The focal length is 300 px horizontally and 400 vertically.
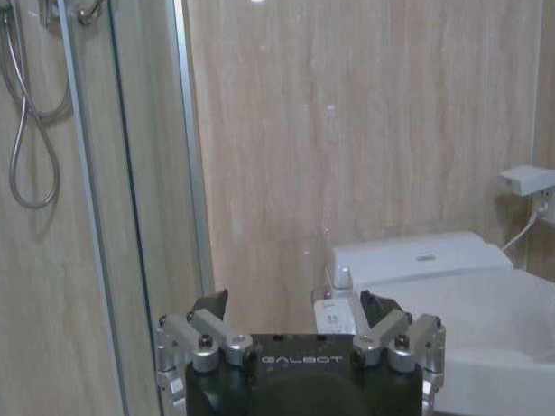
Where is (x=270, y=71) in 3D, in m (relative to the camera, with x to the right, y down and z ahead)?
(-0.022, -0.315, 0.908)

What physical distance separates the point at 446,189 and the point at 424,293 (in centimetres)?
42.7

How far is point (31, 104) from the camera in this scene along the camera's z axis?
880mm

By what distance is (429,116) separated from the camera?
90.6 cm

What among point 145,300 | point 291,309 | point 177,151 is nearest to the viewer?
point 145,300

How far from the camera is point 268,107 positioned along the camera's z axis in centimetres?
91.5

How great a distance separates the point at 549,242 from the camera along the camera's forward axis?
87.8cm

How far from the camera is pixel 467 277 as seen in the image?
0.637 meters

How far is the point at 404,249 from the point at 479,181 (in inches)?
15.73

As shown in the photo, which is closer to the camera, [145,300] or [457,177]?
[145,300]

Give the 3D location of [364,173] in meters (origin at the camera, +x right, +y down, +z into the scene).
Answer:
(0.275, -0.081, 0.925)

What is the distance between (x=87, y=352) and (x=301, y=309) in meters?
0.721

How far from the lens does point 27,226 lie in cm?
94.4

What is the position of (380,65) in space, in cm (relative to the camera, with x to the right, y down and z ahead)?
(31.7, -32.9, 89.5)

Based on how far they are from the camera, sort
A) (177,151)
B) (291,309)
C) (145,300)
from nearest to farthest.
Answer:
1. (145,300)
2. (177,151)
3. (291,309)

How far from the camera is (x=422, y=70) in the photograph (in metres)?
0.894

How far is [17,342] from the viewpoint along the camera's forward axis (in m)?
0.977

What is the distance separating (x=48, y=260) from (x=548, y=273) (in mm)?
1602

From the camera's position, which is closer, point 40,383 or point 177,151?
point 177,151

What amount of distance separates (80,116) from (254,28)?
53.1 centimetres

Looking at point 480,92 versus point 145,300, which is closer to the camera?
point 145,300

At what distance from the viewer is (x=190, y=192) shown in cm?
91.2

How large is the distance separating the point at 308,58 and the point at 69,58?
607 millimetres
